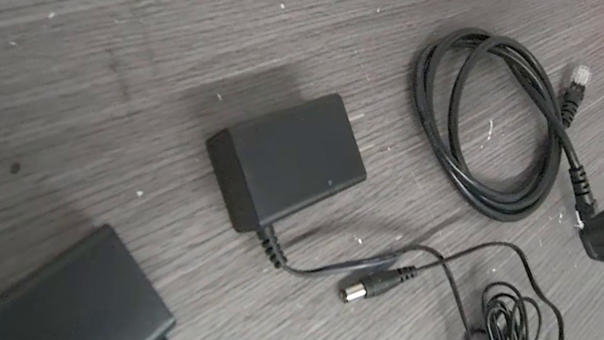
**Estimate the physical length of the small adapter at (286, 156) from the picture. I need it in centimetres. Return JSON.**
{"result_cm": 5.3}

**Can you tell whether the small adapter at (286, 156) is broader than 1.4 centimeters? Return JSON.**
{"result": true}

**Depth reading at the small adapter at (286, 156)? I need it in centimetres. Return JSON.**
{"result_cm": 17.6}

